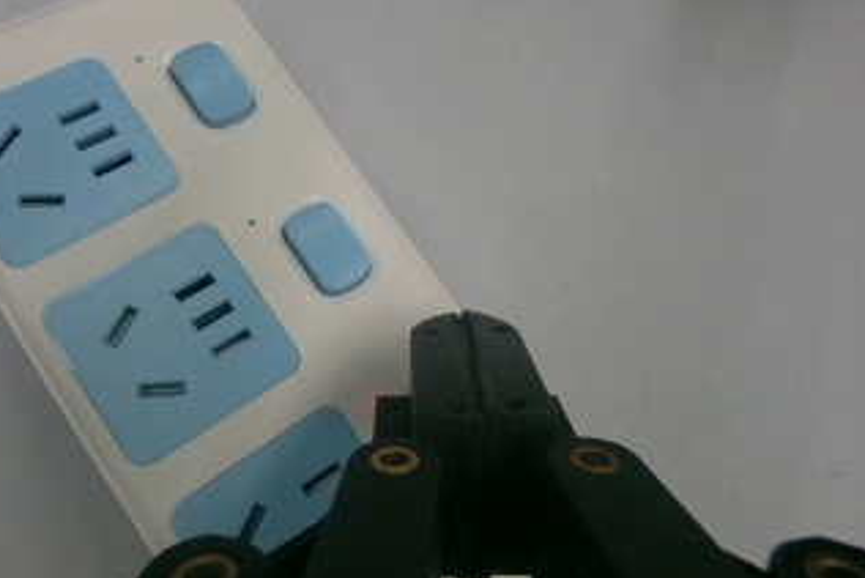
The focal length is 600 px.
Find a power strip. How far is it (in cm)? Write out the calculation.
Location: (214, 286)
Edges: (25, 348), (339, 146)
Size in the image = √((339 − 25)² + (348 − 146)²) = 373 px
Real size ≈ 7.0 cm
Depth = focal length × real size ÷ size in the image = 600 × 7.0 ÷ 373 = 11.3 cm
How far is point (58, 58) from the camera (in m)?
0.118
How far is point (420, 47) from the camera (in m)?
0.169
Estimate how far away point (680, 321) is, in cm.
16.1
